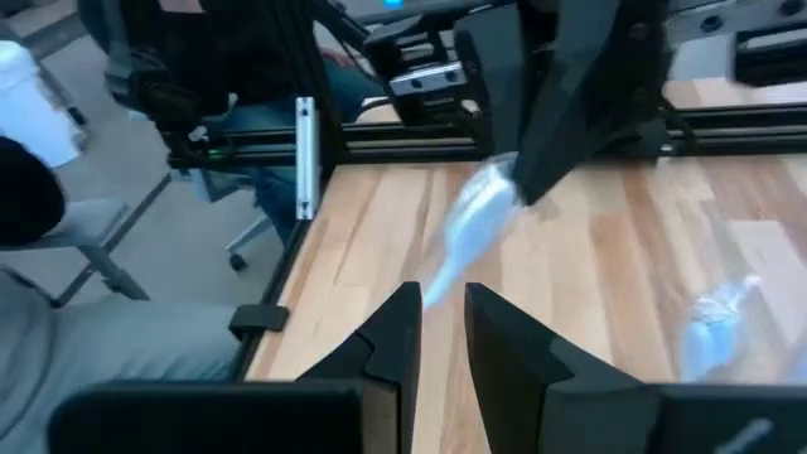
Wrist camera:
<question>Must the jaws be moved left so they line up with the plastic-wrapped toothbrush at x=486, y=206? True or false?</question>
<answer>False.</answer>
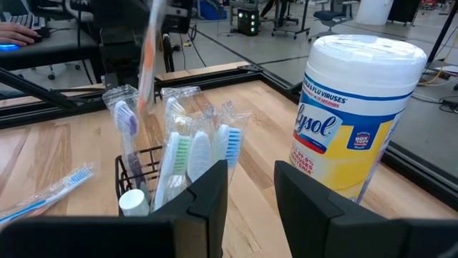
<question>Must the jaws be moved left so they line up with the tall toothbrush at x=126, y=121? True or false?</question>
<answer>True.</answer>
